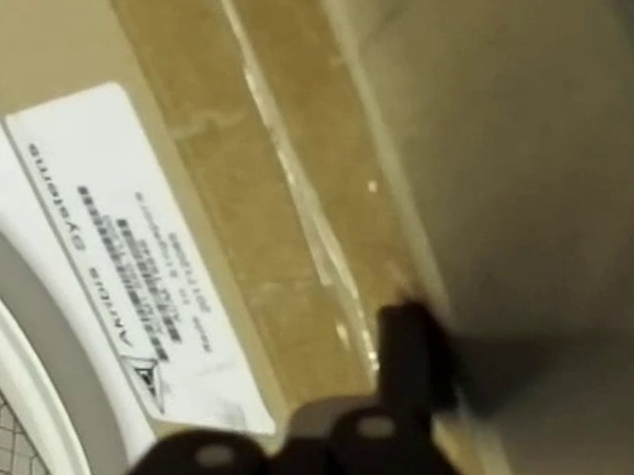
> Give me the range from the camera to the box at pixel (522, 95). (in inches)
6
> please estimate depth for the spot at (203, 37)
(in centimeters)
17
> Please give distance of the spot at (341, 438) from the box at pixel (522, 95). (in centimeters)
5
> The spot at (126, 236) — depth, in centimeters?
21
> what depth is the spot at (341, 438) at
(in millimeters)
122
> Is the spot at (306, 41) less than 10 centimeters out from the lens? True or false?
False.
